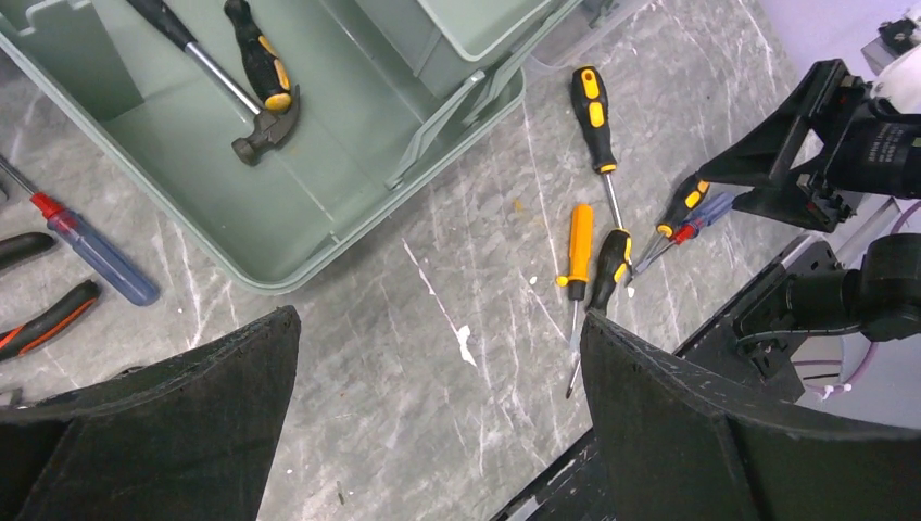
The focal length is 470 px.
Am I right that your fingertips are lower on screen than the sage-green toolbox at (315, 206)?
yes
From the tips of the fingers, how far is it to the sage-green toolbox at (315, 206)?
about 22.0 cm
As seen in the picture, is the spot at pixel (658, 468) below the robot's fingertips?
yes
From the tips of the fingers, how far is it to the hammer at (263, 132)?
about 23.5 cm
